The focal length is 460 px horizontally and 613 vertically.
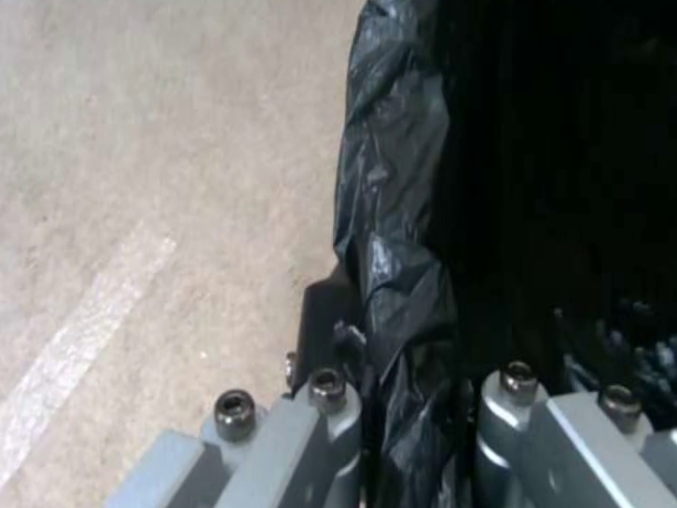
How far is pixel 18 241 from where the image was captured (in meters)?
0.402

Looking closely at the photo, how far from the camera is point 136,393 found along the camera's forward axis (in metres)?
0.337

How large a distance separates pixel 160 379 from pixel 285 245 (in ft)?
0.401

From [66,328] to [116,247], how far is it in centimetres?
6.2

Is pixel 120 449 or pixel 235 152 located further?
pixel 235 152

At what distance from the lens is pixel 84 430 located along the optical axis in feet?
1.088

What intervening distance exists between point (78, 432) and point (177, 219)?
14.5cm

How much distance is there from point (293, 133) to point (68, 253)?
209 millimetres

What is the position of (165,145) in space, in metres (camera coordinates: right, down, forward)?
(-0.157, -0.074, 0.418)

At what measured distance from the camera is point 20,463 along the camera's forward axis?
32.8cm

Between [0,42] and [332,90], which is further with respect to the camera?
[0,42]

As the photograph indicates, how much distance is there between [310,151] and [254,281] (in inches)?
3.90

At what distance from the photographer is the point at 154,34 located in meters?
0.473

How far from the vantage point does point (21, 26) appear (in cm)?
50.6

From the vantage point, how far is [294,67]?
0.431 m

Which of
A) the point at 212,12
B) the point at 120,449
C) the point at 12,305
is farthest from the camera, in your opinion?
the point at 212,12

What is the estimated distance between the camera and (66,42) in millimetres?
486

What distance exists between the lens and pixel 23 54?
0.489 m

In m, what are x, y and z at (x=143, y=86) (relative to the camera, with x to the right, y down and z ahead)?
(-0.190, -0.122, 0.448)

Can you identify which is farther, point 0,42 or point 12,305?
point 0,42

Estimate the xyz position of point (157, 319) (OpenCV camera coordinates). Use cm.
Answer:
(-14.3, 3.9, 35.7)

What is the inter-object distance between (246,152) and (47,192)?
190 millimetres

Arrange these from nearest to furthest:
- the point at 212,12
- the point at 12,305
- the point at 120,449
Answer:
the point at 120,449 < the point at 12,305 < the point at 212,12
